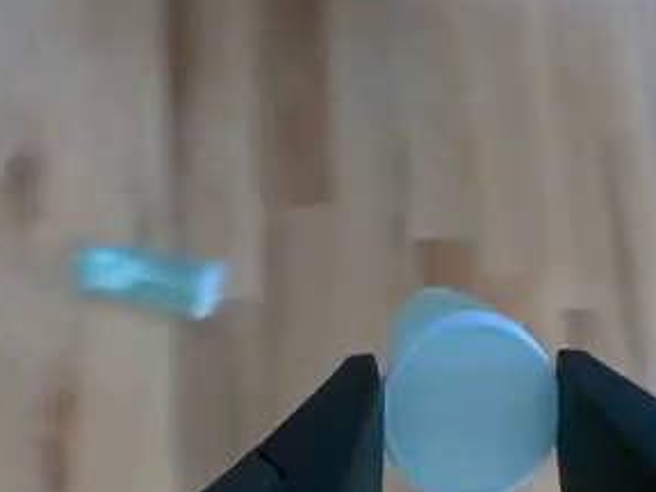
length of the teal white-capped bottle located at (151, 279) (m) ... 0.07
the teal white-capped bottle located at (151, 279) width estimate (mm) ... 27
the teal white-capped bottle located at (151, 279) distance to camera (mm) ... 342
